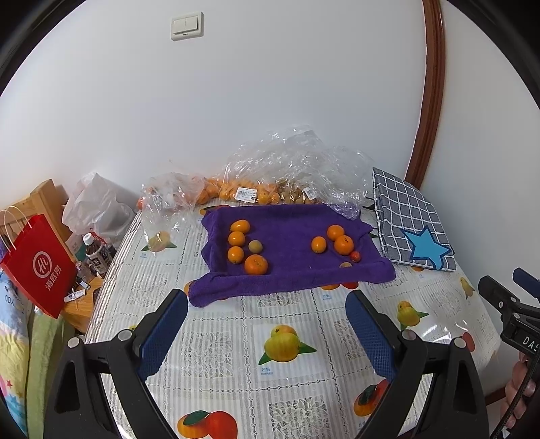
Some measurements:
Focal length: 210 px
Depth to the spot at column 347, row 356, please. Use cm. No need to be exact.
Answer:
Maybe 26 cm.
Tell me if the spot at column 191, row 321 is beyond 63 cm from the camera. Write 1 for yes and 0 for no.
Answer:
0
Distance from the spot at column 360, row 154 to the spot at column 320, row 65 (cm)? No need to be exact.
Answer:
Close to 33 cm.
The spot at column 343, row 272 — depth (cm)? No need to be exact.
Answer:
The camera is 36 cm from the spot at column 343, row 272.
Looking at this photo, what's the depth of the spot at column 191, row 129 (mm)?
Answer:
Estimated at 525 mm.
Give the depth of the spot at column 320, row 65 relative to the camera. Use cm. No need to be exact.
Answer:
That's 43 cm.
